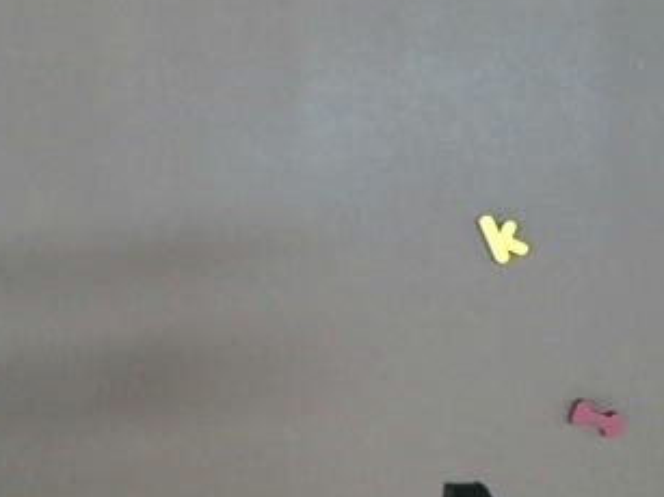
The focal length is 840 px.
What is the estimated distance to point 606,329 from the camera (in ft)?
1.908

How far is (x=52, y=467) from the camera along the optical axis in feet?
1.859

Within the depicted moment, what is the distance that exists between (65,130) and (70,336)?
0.139 m

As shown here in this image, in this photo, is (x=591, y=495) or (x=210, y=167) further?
(x=591, y=495)

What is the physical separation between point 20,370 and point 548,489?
1.201ft

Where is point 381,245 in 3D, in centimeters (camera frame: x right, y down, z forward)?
(3.2, -0.3, 56.7)

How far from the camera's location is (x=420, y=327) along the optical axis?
57.3cm

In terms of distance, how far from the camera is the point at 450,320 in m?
0.574

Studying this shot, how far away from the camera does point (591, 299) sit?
0.579m

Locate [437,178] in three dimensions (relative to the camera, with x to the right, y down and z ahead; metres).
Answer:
(0.069, -0.047, 0.565)

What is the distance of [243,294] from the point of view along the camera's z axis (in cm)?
56.4

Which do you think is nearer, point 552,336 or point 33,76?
point 33,76

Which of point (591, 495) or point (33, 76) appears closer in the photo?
point (33, 76)

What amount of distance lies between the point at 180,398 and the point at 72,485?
9.6 centimetres

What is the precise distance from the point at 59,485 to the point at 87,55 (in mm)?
294

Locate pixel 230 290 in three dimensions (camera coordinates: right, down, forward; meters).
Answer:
(-0.069, 0.028, 0.563)

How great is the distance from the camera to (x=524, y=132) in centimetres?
56.6

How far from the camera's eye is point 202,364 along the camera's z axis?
56.6cm

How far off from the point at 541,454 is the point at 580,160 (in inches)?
7.84

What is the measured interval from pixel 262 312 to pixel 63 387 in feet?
0.477

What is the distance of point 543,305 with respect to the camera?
1.894 feet
